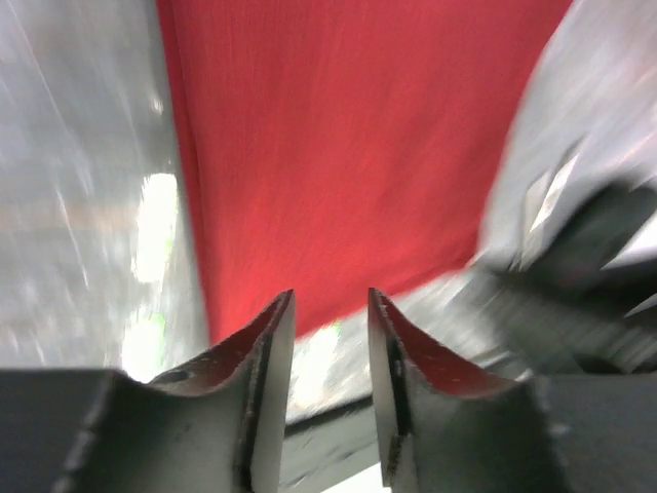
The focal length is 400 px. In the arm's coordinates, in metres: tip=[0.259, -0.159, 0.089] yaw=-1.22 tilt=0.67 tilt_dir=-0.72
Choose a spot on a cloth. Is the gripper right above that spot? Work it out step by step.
Cloth: at (343, 123)
Where the gripper would land: (236, 211)
Offset right in the picture ≈ 0.067 m
Offset up in the picture ≈ 0.034 m
Picture right, in the arm's axes = (cos(yaw), sin(yaw)) = (cos(-1.22), sin(-1.22)) = (0.344, -0.939)
Picture up, in the arm's axes = (-sin(yaw), cos(yaw)) = (0.939, 0.344)
Move = offset right × picture right + offset up × picture up = 0.067 × (0.344, -0.939) + 0.034 × (0.939, 0.344) = (0.055, -0.051) m
New position = tip + move = (0.259, -0.159) + (0.055, -0.051) = (0.314, -0.210) m
Distance to move = √(0.055² + (-0.051)²) = 0.075 m
Lined up (within 0.02 m)? 0.075 ≥ 0.02, so no
